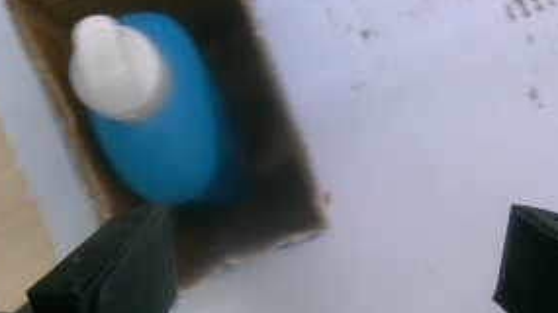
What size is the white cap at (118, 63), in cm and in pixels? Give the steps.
True span: about 3.3 cm
Edges: (93, 111), (136, 32)
Span in the image = sqrt((136 - 93)^2 + (111 - 32)^2) = 90 px
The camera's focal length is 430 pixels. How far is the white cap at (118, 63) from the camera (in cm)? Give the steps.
Depth = focal length * true span / span in the image = 430 * 3.3 / 90 = 15.8 cm
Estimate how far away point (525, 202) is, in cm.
34.6
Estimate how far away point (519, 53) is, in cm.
33.9
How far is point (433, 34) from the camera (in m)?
0.339
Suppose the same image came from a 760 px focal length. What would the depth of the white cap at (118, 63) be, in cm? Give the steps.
Depth = focal length * true span / span in the image = 760 * 3.3 / 90 = 27.9 cm
